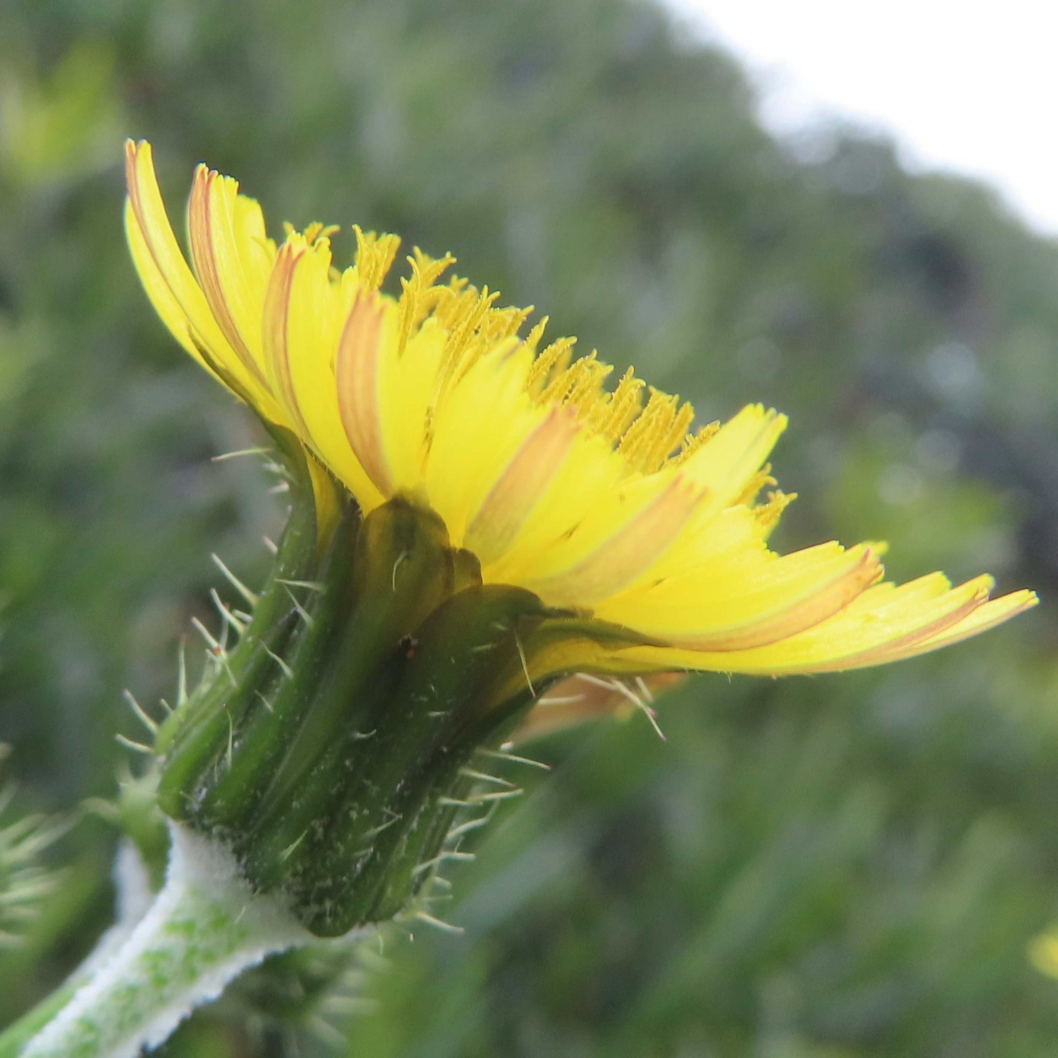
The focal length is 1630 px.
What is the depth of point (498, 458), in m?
0.04
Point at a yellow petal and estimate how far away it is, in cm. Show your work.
Location: (866, 631)
Endpoints: (624, 662), (1034, 596)
Size in the image = √((1034 - 624)² + (662 - 596)²) = 415 px
Real size ≈ 1.2 cm
Distance = focal length · real size / size in the image = 1630 · 1.2 / 415 = 4.7 cm
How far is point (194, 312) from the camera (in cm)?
4.6
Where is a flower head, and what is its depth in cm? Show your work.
Location: (463, 555)
Endpoints: (158, 308), (1027, 606)
Size in the image = √((1027 - 158)² + (606 - 308)²) = 919 px
Real size ≈ 2.6 cm
Distance = focal length · real size / size in the image = 1630 · 2.6 / 919 = 4.6 cm
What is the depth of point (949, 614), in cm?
4.5
